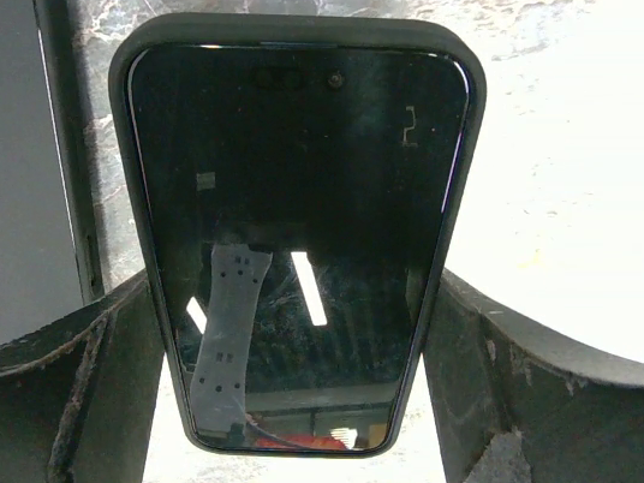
the black phone at 297,147 how wide
Tell me briefly.
Roughly 7.2 cm.
Camera distance of the black phone at 297,147? Tell me briefly.
About 9.8 cm.
